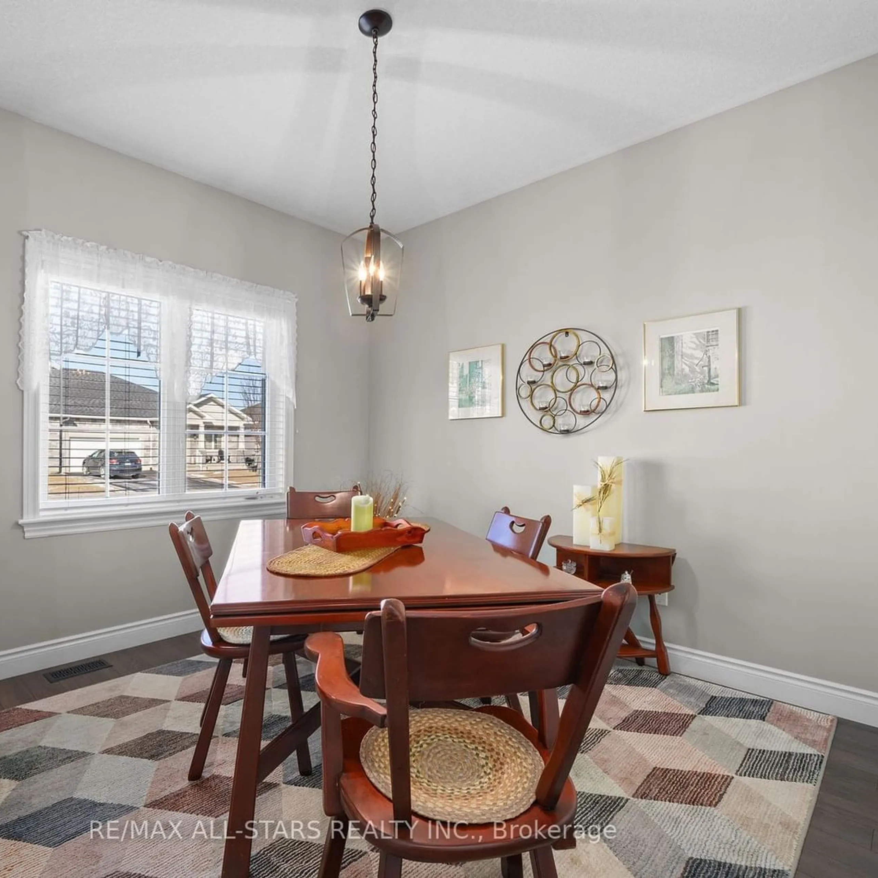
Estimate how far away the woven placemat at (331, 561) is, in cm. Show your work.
Edges: (267, 568), (396, 548)
Actual size ~ 37.6 cm
Size in pixels = sqrt((396 - 267)**2 + (568 - 548)**2) = 131 px
Focal length ~ 590 px
Depth = focal length * actual size / size in pixels = 590 * 37.6 / 131 = 169.3 cm
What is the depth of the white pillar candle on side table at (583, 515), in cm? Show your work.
Edges: (584, 485), (582, 545)
Actual size ~ 30.8 cm
Size in pixels = sqrt((584 - 582)**2 + (545 - 485)**2) = 60 px
Depth = focal length * actual size / size in pixels = 590 * 30.8 / 60 = 302.9 cm
